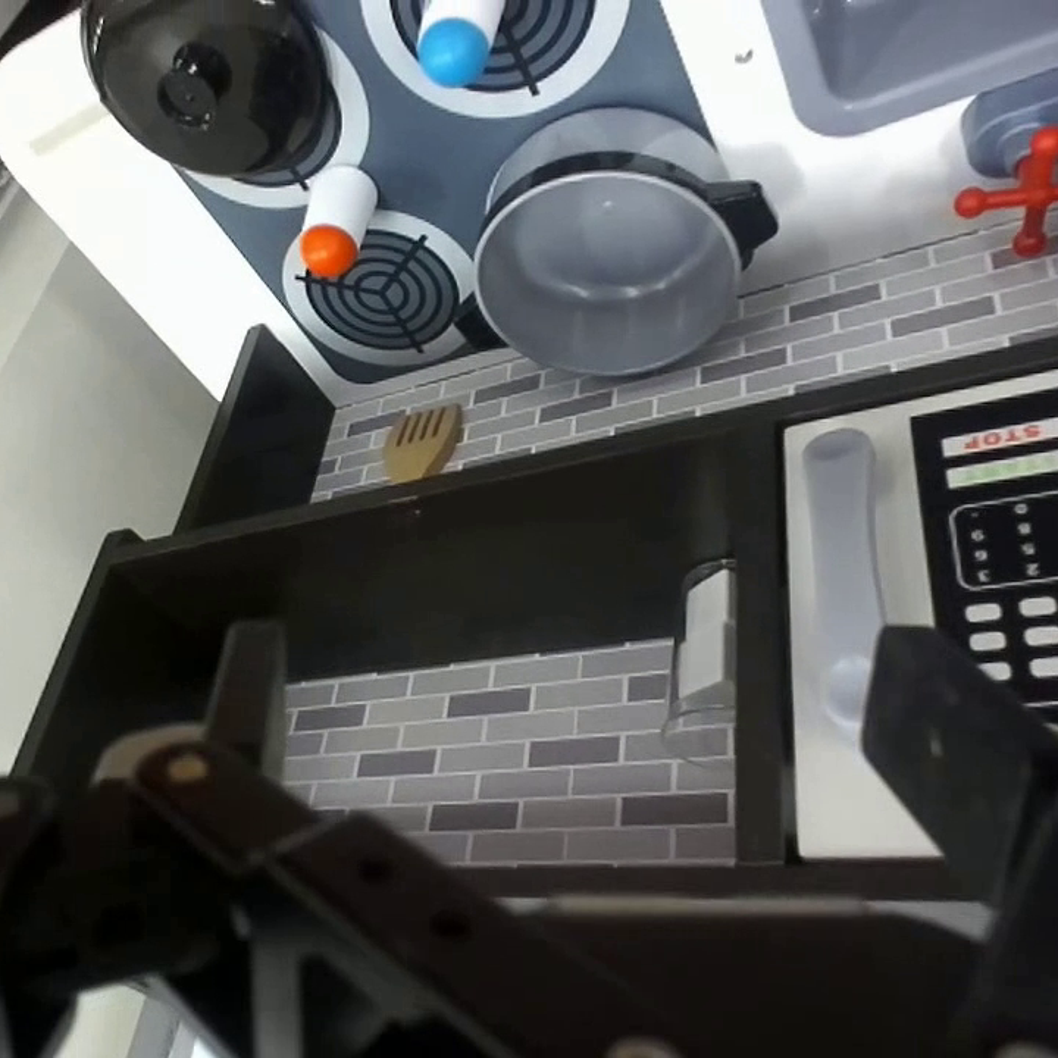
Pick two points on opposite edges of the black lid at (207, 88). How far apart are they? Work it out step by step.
Actual span ≈ 11.3 cm
Endpoints: (97, 88), (326, 88)
Span in the image = 326 − 97 = 229 px
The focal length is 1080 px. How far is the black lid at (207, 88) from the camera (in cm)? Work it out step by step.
Depth = focal length × actual span / span in the image = 1080 × 11.3 / 229 = 53.3 cm
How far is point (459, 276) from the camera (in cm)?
61.0
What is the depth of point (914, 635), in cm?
14.9
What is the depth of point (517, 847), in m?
0.461
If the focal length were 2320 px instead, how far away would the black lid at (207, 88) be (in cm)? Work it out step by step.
Depth = focal length × actual span / span in the image = 2320 × 11.3 / 229 = 114.5 cm
